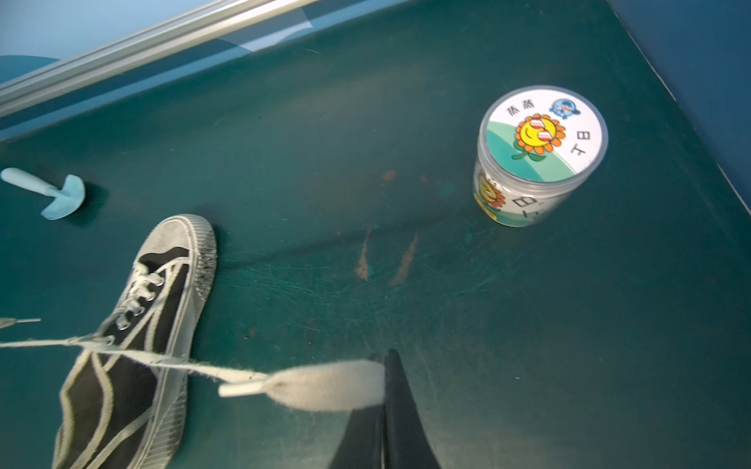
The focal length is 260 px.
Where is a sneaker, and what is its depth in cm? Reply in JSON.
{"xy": [121, 398], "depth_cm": 22.2}
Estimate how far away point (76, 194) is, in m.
0.417
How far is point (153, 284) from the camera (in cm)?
28.0
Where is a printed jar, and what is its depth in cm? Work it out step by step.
Pixel: (543, 131)
Edges: (492, 106), (570, 192)
Span in pixels = √((570 - 492)² + (192 - 106)²) = 116 px
Actual span ≈ 8.5 cm
Depth = focal length × actual span / span in pixels = 260 × 8.5 / 116 = 19.1 cm
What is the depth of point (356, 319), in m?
0.265
